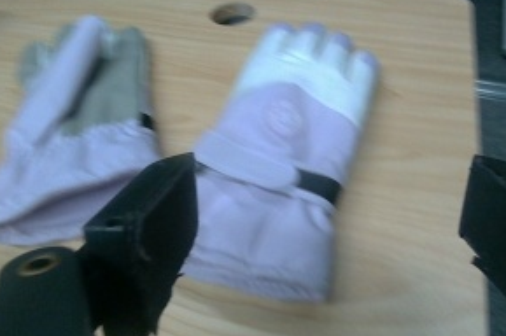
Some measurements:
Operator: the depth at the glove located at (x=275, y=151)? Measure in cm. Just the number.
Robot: 24.1
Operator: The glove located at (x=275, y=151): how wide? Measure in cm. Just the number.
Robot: 9.7
